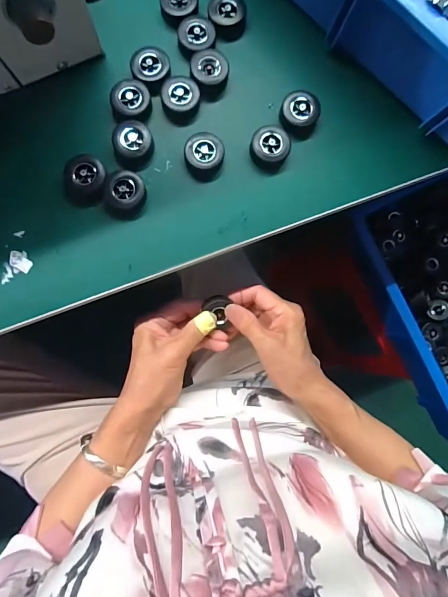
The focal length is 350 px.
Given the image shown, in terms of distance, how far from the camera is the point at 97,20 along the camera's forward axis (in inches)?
13.02

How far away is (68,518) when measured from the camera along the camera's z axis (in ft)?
1.112

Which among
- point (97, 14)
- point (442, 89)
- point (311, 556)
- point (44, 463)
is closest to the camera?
point (311, 556)

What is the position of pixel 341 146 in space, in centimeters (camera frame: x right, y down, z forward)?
(13.3, -17.2, 38.9)

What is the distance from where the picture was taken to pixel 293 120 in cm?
32.9

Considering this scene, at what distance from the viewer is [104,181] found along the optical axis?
1.040 ft

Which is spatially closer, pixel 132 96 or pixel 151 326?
pixel 132 96

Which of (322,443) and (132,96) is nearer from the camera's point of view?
(132,96)

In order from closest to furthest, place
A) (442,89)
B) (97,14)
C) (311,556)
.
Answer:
1. (311,556)
2. (442,89)
3. (97,14)

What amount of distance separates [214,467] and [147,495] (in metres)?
0.065

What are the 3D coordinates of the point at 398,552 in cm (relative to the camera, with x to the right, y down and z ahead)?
(10.9, 15.7, 23.7)

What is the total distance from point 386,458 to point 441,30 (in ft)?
1.295

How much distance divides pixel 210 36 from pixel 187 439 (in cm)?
39.0

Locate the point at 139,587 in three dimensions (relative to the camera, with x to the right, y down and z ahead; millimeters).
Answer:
(-52, 174, 229)

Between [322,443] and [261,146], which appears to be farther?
[322,443]

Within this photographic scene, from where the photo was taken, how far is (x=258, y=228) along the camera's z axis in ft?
1.321

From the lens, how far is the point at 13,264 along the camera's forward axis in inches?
12.49

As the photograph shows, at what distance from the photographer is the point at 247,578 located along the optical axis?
0.224 metres

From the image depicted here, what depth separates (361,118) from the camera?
0.368 meters

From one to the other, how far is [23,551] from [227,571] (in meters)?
0.219

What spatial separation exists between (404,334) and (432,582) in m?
0.382

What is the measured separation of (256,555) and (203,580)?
0.115ft

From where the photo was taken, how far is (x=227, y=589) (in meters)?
0.210
